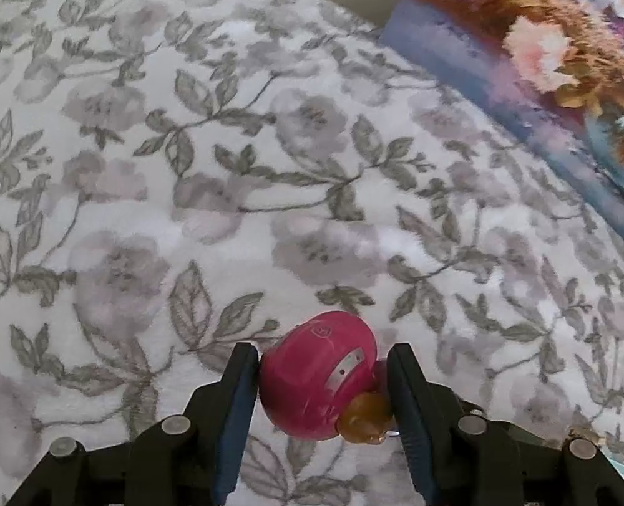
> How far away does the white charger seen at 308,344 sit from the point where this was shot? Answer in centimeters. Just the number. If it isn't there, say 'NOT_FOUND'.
NOT_FOUND
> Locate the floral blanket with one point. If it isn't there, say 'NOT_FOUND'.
133,201
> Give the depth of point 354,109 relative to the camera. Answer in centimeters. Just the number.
30.8
